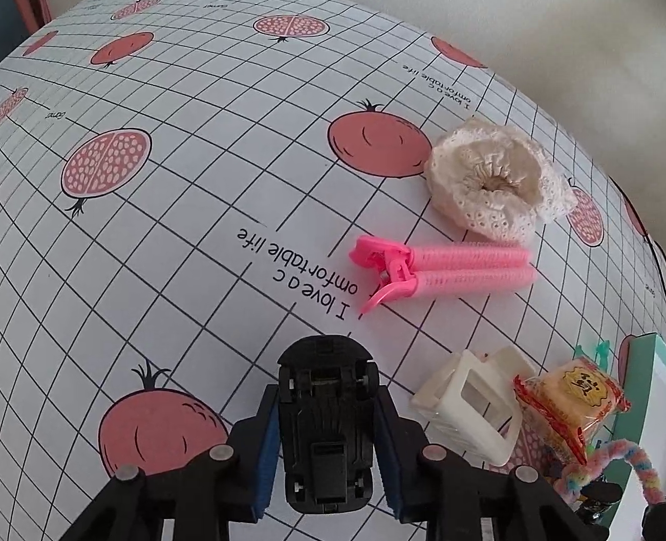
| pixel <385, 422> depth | 0.087 m |
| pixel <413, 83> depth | 0.219 m |
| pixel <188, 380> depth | 0.123 m |
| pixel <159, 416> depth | 0.114 m |
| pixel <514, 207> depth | 0.149 m |
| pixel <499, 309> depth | 0.161 m |
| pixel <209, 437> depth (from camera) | 0.115 m |
